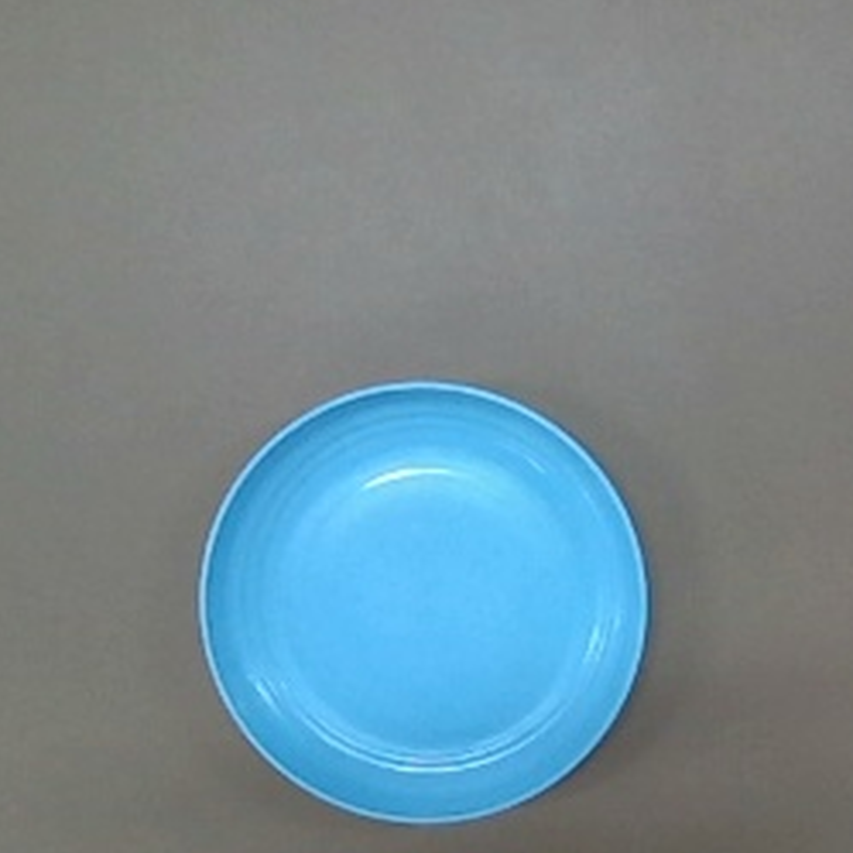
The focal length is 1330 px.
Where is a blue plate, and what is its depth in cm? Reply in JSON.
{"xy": [419, 560], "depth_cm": 60.6}
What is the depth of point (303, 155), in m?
0.59
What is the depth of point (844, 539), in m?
0.61
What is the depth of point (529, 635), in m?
0.61
